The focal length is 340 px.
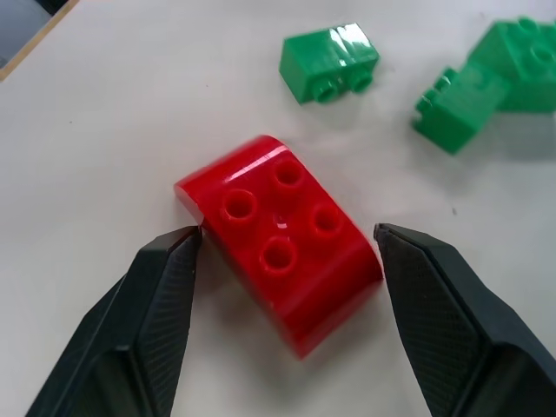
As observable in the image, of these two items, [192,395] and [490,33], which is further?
[490,33]

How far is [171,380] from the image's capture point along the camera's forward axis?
7.2 centimetres

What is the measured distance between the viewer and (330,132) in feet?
0.45

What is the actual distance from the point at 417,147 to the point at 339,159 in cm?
3.3

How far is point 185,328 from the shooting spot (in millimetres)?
84

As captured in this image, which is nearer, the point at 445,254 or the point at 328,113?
the point at 445,254

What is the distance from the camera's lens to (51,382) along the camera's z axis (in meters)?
0.06

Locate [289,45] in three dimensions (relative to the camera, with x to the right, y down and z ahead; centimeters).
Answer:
(0.6, -6.0, 12.8)

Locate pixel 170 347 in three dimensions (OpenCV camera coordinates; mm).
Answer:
(-22, 29, 72)

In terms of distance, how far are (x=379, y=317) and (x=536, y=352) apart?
0.161ft

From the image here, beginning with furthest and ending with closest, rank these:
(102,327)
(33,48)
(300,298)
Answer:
(33,48) → (300,298) → (102,327)

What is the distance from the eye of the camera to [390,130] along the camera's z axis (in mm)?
139

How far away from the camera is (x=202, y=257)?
10.7 centimetres

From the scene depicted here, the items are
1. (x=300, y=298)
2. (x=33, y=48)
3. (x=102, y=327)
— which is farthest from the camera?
(x=33, y=48)

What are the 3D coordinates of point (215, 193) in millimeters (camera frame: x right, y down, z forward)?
(-16, -4, 93)

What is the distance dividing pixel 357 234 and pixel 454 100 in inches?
2.87

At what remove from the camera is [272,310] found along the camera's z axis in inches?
3.41

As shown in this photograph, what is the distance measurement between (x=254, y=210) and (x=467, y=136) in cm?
9.0

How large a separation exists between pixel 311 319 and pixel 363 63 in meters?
0.10

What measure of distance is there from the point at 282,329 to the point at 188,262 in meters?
0.03

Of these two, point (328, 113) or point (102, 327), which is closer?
point (102, 327)

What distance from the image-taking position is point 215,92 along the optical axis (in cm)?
13.7

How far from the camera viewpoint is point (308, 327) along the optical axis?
0.09 metres
